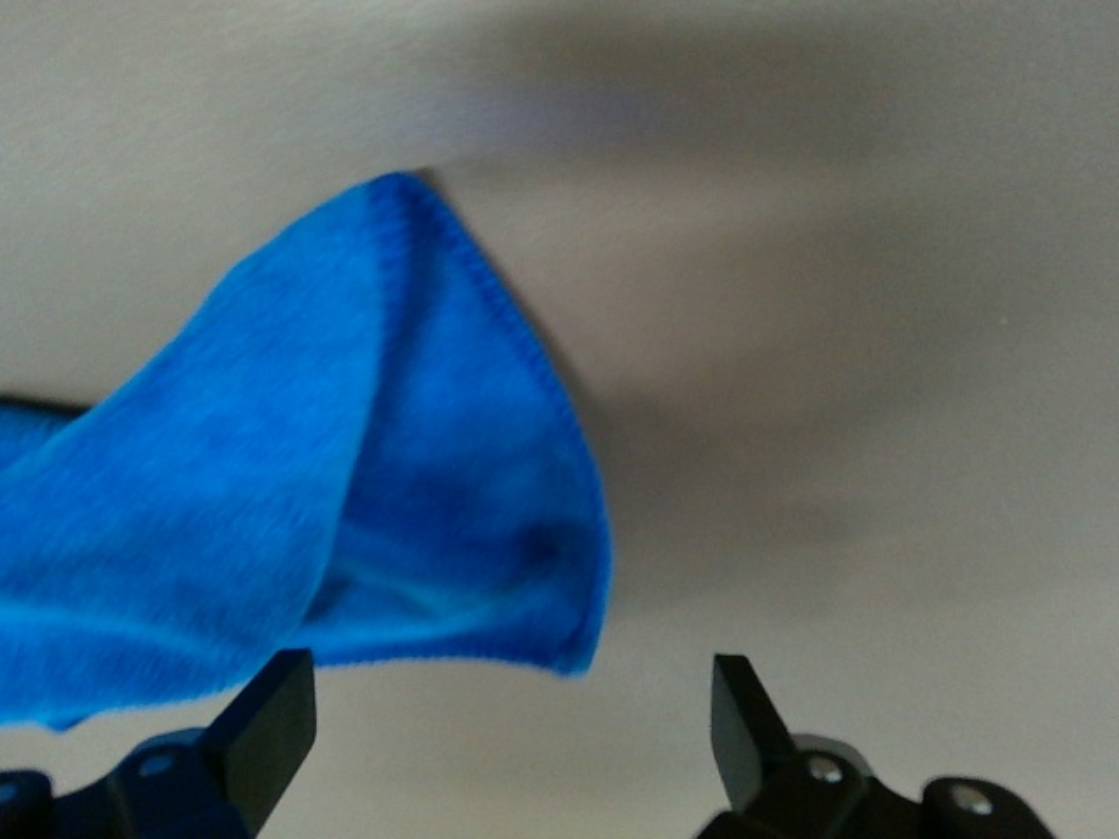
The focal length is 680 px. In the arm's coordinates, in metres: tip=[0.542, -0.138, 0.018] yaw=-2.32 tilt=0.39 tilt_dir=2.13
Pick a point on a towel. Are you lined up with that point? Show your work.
Towel: at (317, 507)
Where the gripper would land: (522, 649)
Error right in the image ≈ -0.041 m
Error up in the image ≈ 0.047 m
Image right, in the arm's axes = (cos(yaw), sin(yaw)) = (cos(-2.32), sin(-2.32)) = (-0.681, -0.732)
Image up, in the arm's axes = (-sin(yaw), cos(yaw)) = (0.732, -0.681)
Move = error right × image right + error up × image up = -0.041 × (-0.681, -0.732) + 0.047 × (0.732, -0.681) = (0.062, -0.002) m
Target = tip + move = (0.542, -0.138) + (0.062, -0.002) = (0.604, -0.140) m
Length of the move = √(0.062² + (-0.002)²) = 0.062 m
Lined up (within 0.02 m)? 0.062 ≥ 0.02, so no
